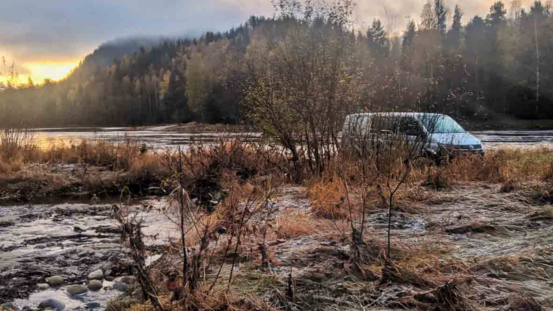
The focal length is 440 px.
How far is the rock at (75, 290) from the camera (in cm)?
441.0
